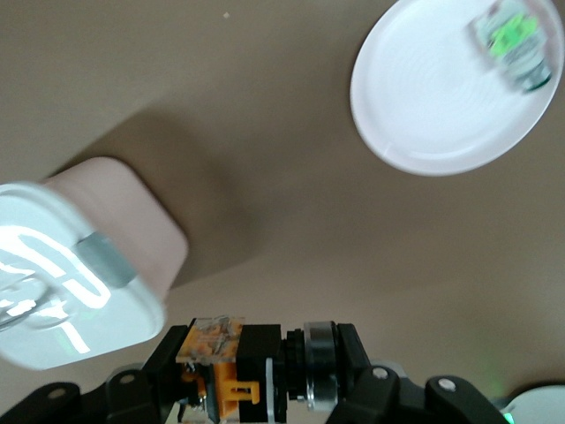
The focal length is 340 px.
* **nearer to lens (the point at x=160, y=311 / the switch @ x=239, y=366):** The switch @ x=239, y=366.
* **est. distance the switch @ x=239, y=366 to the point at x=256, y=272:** 408 mm.
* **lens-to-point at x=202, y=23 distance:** 357 mm.
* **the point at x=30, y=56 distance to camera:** 415 mm.
